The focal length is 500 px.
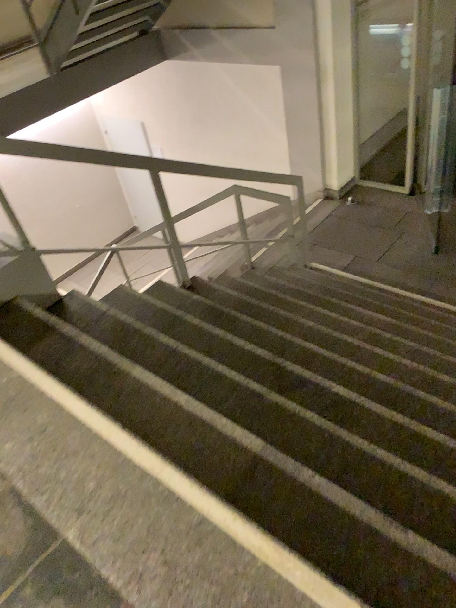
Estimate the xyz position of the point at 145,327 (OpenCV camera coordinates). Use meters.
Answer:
(-0.41, 0.15, 2.50)

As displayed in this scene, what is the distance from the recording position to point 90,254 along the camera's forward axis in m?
2.84

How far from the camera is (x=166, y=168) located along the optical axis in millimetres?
2898

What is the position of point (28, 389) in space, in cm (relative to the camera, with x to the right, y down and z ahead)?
(-72, 33, 183)

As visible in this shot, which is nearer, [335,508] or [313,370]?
[335,508]

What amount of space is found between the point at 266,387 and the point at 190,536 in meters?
0.91

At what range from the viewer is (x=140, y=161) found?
2822 millimetres

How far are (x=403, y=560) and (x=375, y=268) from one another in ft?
12.1

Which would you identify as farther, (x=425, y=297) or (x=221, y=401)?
(x=425, y=297)

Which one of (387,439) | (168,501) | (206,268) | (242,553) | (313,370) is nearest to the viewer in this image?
(242,553)

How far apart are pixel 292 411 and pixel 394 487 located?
46 centimetres

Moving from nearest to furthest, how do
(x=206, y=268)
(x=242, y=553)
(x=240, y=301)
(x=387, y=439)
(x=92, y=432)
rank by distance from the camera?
1. (x=242, y=553)
2. (x=92, y=432)
3. (x=387, y=439)
4. (x=240, y=301)
5. (x=206, y=268)

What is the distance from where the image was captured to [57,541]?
1361 mm

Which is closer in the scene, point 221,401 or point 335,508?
point 335,508

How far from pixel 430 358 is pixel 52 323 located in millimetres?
1972

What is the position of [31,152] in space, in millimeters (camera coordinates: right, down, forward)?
(-934, -694, 2402)

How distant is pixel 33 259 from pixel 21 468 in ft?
4.41

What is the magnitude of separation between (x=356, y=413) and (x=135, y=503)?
1.05 meters

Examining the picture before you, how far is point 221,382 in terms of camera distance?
2.14 metres

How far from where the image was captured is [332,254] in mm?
4984

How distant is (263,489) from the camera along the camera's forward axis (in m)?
1.54

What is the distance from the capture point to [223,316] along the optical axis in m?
2.90

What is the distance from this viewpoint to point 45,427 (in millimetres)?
1675
